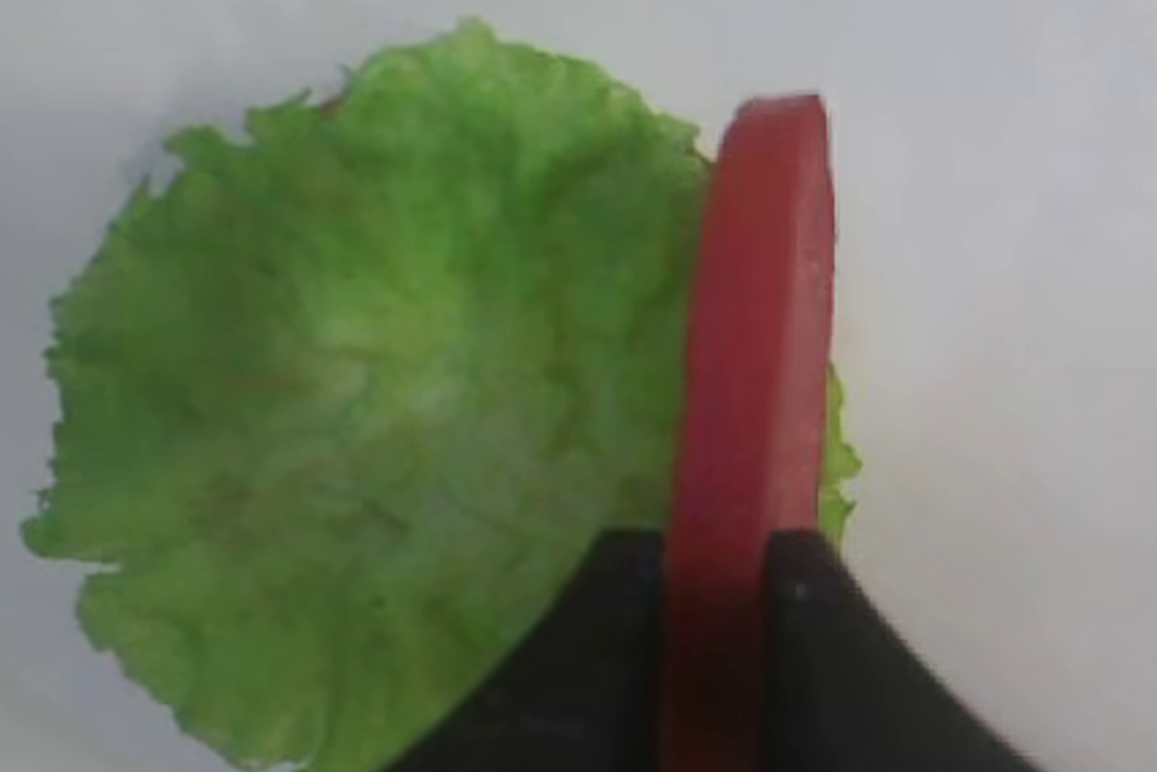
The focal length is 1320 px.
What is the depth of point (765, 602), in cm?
10.6
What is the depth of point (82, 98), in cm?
21.0
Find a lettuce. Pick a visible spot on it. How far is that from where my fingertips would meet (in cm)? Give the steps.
Where the fingertips would meet: pixel (712, 632), depth ≈ 12.2 cm
Lettuce: pixel (359, 402), depth ≈ 19.1 cm
Ahead = object depth - fingertip depth = 19.1 - 12.2 = 6.9 cm
Right of the fingertips ≈ -5.1 cm
Down from the fingertips ≈ -1.9 cm
Distance = √(ahead² + right² + down²) = √(6.9² + (-5.1)² + (-1.9)²) = 8.8 cm
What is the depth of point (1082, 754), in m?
0.203
